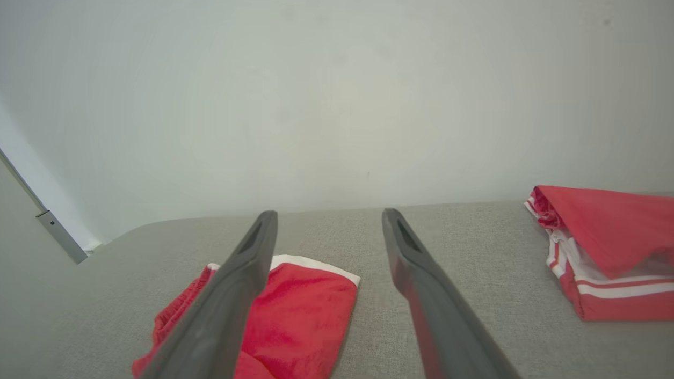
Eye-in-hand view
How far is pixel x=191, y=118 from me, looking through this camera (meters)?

0.644 meters

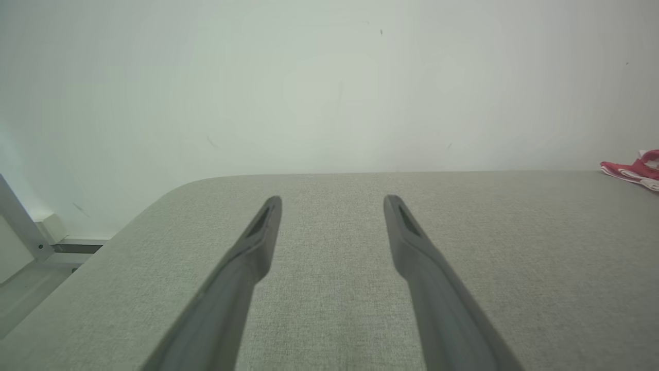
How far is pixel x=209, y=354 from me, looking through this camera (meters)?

0.057 meters

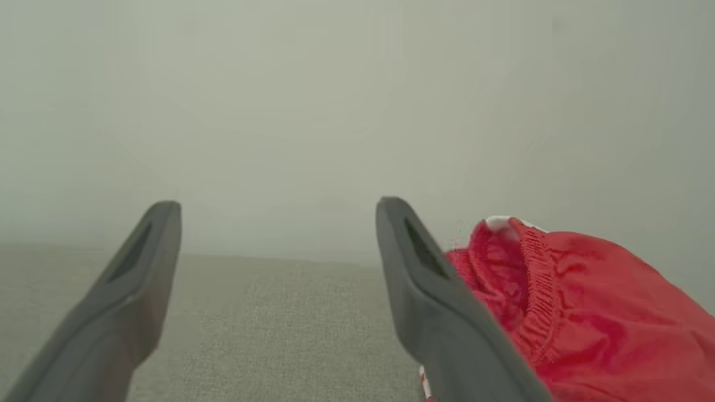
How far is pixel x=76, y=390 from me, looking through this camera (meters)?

0.059 meters

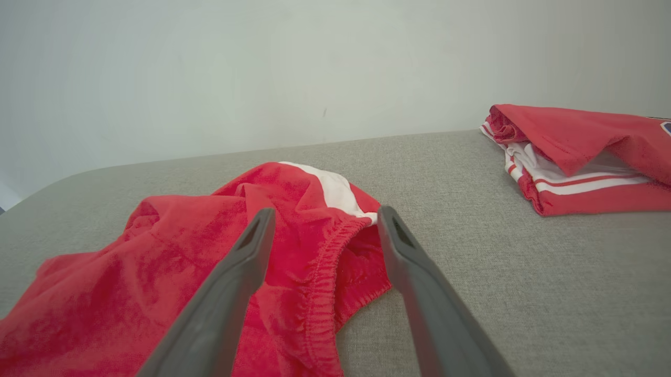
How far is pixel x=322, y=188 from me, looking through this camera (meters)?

0.207 meters

